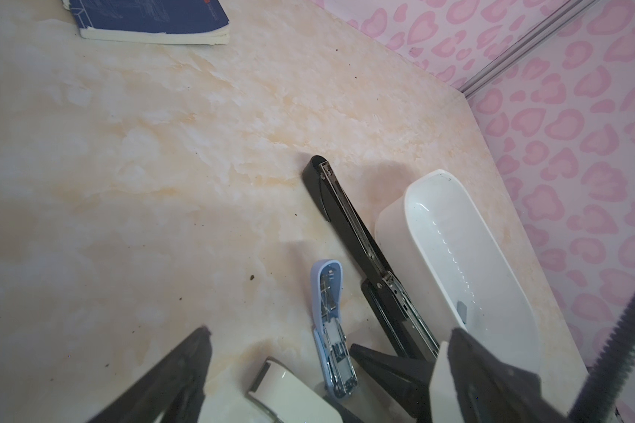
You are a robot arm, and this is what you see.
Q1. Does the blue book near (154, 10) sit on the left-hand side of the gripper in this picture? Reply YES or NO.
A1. YES.

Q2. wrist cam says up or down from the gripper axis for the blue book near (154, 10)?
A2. Up.

